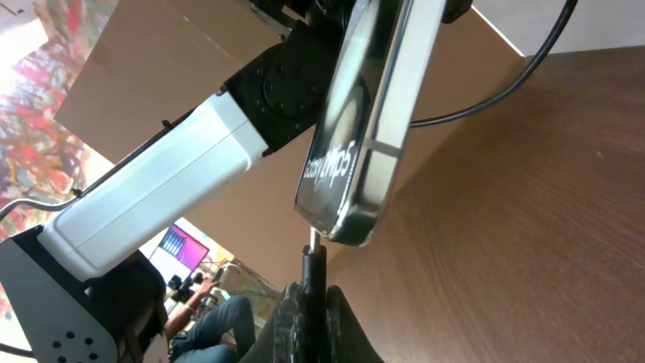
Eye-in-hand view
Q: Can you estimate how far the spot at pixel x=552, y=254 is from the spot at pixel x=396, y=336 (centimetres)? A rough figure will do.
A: 23 cm.
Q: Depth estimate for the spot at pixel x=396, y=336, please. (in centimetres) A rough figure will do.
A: 46 cm.
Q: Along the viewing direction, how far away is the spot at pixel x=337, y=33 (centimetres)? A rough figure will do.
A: 22 cm.
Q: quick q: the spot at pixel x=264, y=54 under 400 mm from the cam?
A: Yes.
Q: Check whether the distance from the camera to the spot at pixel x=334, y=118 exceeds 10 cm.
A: No.
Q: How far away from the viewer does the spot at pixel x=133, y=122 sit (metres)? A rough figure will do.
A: 0.77 m.
